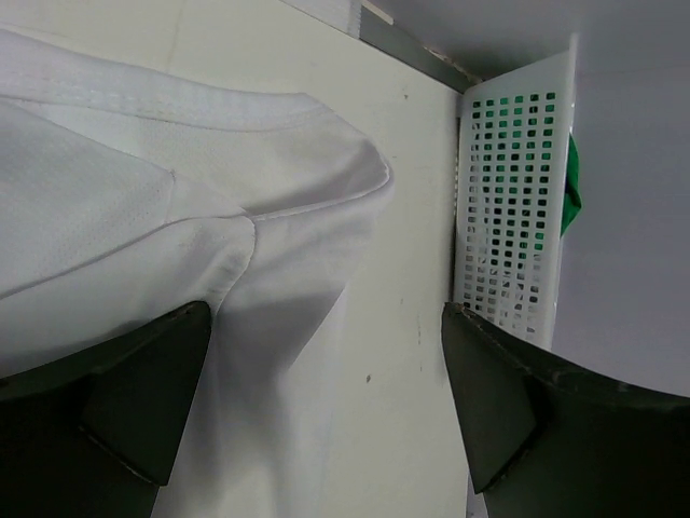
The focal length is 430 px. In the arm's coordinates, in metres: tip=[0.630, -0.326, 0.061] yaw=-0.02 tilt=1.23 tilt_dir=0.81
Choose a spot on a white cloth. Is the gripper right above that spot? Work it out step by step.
White cloth: at (156, 191)
Going straight down, the gripper lands at: (245, 301)
Offset right in the picture: about -0.036 m
Offset up in the picture: about 0.040 m
Picture right, in the arm's axes = (cos(yaw), sin(yaw)) = (cos(-0.02), sin(-0.02)) = (1.000, -0.020)
Picture up, in the arm's axes = (-sin(yaw), cos(yaw)) = (0.020, 1.000)
Move = offset right * picture right + offset up * picture up = -0.036 * (1.000, -0.020) + 0.040 * (0.020, 1.000) = (-0.035, 0.041) m
Goal = tip + move = (0.630, -0.326) + (-0.035, 0.041) = (0.595, -0.285) m
Distance to move = sqrt((-0.035)^2 + 0.041^2) = 0.054 m
Lined up (within 0.02 m)? 0.054 >= 0.02, so no
